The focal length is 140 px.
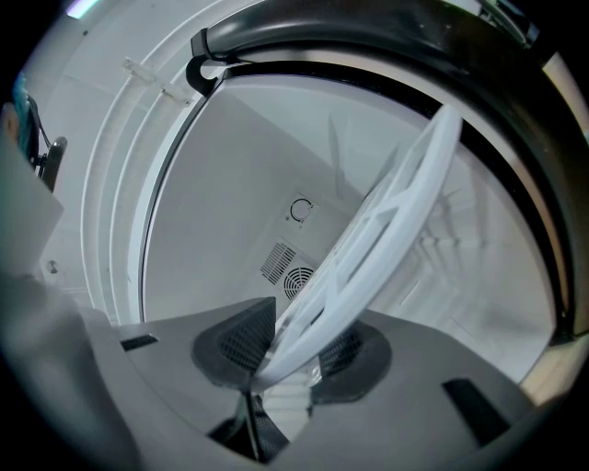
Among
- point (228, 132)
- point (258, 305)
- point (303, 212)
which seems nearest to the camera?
point (258, 305)

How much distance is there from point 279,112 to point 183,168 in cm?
9.7

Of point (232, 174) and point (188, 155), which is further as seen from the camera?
point (232, 174)

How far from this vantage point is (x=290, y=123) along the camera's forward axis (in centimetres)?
9.4

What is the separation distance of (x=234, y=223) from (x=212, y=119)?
14.0 cm

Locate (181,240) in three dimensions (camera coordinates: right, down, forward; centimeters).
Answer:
(-13.4, 1.2, 13.8)

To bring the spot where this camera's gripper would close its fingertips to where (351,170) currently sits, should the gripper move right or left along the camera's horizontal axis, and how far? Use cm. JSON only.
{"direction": "right", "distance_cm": 5.7}

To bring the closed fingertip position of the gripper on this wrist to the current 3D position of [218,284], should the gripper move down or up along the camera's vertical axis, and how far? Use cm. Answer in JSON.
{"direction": "down", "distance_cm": 5.7}

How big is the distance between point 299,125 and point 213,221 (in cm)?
14.9

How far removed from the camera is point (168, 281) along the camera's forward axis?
0.474 feet

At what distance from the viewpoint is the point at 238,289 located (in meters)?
0.312

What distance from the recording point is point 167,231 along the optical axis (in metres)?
0.117

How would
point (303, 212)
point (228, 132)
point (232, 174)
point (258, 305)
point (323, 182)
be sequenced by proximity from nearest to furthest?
point (258, 305), point (228, 132), point (232, 174), point (323, 182), point (303, 212)

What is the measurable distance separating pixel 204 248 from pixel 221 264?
0.062 meters

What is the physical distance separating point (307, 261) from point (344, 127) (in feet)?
0.744

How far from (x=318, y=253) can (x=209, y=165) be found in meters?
0.217

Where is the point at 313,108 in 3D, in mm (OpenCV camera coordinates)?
(11, -72, 66)

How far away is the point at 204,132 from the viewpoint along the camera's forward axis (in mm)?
96

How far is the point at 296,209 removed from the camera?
26.8 centimetres

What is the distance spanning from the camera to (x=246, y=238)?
9.94 inches

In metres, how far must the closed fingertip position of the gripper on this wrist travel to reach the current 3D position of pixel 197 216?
0.131

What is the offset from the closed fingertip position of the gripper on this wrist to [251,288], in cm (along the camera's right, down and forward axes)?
(-9.2, 8.2, 19.4)

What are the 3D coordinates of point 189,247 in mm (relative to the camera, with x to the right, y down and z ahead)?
(-135, 23, 152)

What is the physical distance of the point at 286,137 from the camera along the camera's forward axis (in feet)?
0.388

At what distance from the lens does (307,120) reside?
8.0 centimetres
